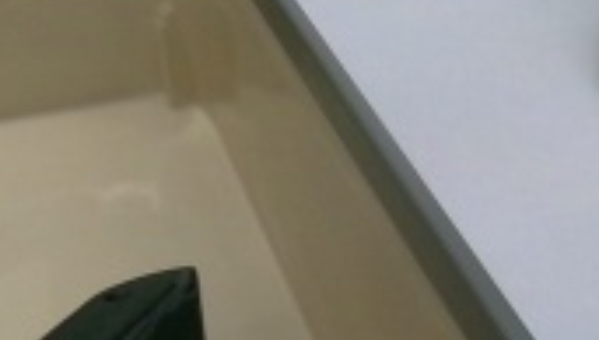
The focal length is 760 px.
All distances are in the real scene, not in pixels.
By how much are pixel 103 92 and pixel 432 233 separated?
0.667 ft

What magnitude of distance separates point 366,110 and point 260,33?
0.068 meters

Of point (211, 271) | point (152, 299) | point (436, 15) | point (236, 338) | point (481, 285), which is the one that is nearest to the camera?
point (152, 299)

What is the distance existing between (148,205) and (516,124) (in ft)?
0.475

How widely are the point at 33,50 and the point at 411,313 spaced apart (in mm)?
197

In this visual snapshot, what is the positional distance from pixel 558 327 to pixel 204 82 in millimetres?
159

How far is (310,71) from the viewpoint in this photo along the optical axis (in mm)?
181

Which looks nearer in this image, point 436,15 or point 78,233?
point 78,233

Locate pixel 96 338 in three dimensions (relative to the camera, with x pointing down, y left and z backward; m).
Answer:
(0.017, 0.020, -0.079)

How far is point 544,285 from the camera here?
23.8 centimetres

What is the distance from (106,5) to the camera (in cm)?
28.9

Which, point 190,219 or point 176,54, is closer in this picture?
point 190,219

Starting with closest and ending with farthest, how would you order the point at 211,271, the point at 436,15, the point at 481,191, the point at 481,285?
the point at 481,285
the point at 211,271
the point at 481,191
the point at 436,15

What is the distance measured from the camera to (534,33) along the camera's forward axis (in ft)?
1.172

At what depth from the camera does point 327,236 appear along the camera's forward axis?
19.0 cm

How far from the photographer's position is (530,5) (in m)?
0.379

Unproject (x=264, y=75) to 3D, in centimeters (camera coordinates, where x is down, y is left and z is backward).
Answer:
(-2.6, 0.8, -22.1)

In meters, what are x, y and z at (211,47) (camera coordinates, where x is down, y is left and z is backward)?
(-0.042, 0.029, -0.285)

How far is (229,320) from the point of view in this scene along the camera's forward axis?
0.231 metres

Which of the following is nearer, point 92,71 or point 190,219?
point 190,219

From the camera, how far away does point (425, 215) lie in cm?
13.3

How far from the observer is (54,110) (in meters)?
0.306

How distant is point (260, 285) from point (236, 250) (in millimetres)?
18
